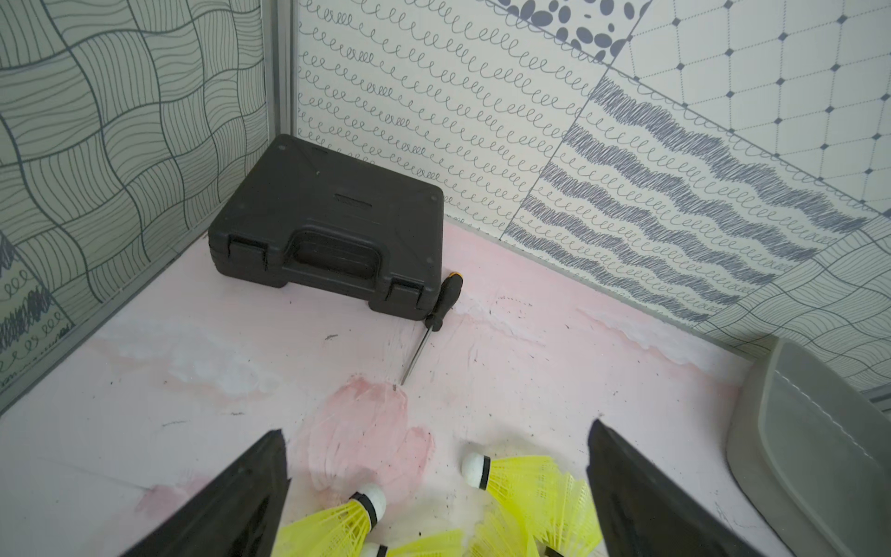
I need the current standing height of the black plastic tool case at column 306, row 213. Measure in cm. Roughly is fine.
7cm
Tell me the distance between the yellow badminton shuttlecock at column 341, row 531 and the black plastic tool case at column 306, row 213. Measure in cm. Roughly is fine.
26cm
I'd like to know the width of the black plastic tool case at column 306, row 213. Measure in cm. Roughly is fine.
22cm
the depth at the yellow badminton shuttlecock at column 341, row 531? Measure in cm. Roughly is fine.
21cm
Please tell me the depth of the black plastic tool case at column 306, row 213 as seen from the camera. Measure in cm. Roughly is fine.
33cm
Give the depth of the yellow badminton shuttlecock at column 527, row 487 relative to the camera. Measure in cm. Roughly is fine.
27cm
